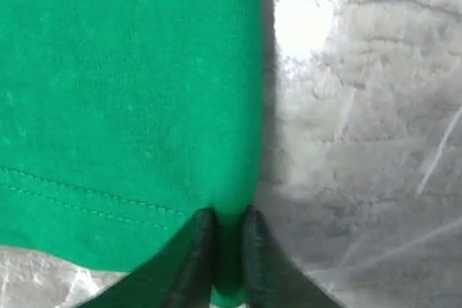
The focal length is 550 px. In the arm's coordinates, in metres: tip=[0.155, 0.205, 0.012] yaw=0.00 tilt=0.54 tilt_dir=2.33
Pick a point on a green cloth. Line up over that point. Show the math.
Green cloth: at (29, 0)
Where the gripper would land: (228, 223)
Gap right in the image ≈ -0.058 m
Gap up in the image ≈ 0.056 m
Image right, in the arm's axes = (cos(yaw), sin(yaw)) = (cos(0.00), sin(0.00)) = (1.000, 0.000)
Image up, in the arm's axes = (-sin(yaw), cos(yaw)) = (0.000, 1.000)
Move = gap right × image right + gap up × image up = -0.058 × (1.000, 0.000) + 0.056 × (0.000, 1.000) = (-0.058, 0.056) m
Goal = tip + move = (0.155, 0.205) + (-0.058, 0.056) = (0.097, 0.261) m
Length of the move = √((-0.058)² + 0.056²) = 0.081 m
Lined up already (within 0.02 m)? 0.081 ≥ 0.02, so no
